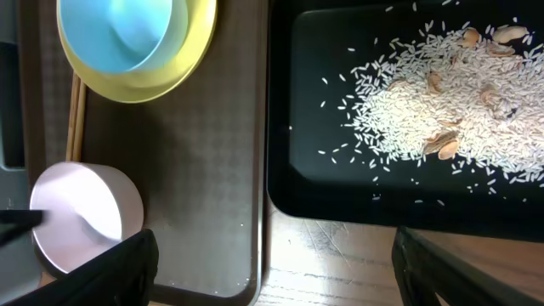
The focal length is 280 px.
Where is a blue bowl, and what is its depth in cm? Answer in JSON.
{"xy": [116, 29], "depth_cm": 29.2}
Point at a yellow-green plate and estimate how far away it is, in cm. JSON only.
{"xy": [137, 86], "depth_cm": 29.2}
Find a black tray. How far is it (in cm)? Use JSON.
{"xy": [320, 189], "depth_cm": 25.6}
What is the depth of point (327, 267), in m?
0.264
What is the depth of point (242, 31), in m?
0.261
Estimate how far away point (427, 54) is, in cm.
22.1
